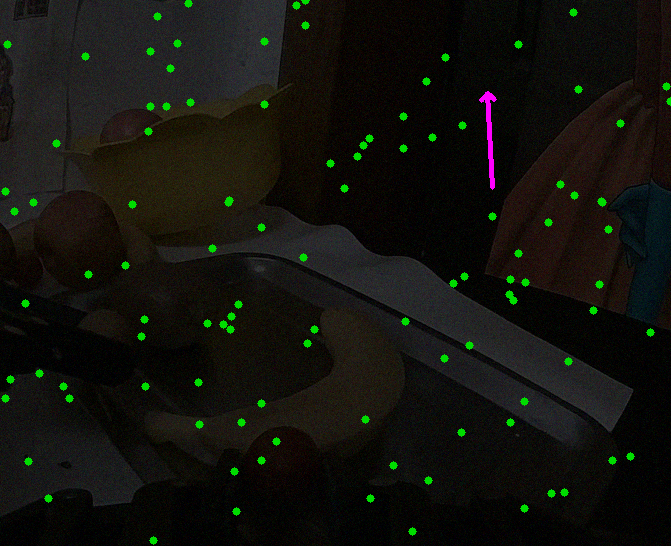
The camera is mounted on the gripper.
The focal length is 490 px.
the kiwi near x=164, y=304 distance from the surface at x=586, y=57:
0.647 meters
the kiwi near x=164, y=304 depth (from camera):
0.249 meters
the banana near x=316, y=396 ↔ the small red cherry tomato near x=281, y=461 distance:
0.073 meters
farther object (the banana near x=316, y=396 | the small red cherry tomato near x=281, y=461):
the banana
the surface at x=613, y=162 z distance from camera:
0.635 meters
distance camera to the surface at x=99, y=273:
0.320 meters
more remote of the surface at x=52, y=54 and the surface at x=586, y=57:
the surface at x=586, y=57
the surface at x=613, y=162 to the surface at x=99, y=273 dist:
0.667 meters
